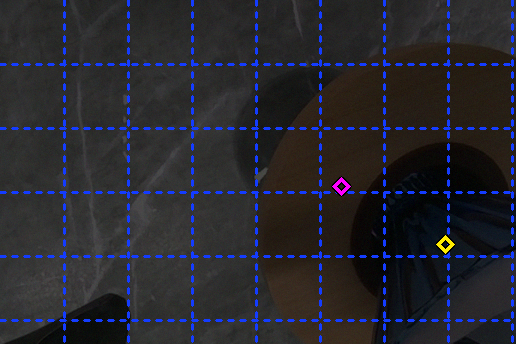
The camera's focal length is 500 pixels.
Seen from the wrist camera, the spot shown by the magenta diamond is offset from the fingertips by 3 centimetres right.
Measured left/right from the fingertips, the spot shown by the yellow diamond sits 5 centimetres right.
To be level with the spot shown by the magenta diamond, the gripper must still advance 3 centimetres.
